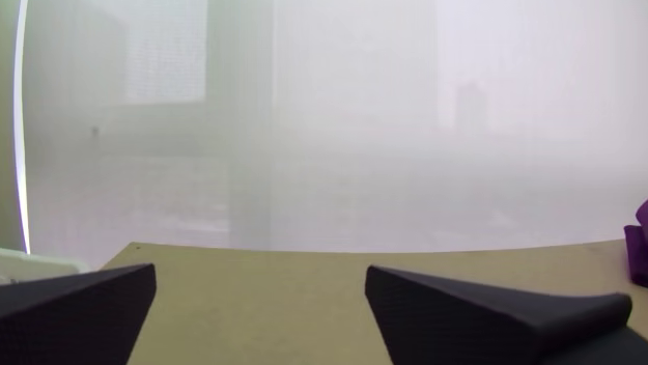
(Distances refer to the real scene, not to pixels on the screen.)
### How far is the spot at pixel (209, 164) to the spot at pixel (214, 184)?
Approximately 39 mm

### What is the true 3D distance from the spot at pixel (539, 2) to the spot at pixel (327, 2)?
Approximately 519 mm

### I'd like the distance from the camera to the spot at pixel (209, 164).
Approximately 649 mm

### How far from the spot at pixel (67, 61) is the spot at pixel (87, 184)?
Approximately 271 mm

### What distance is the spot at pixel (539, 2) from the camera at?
Approximately 652 mm

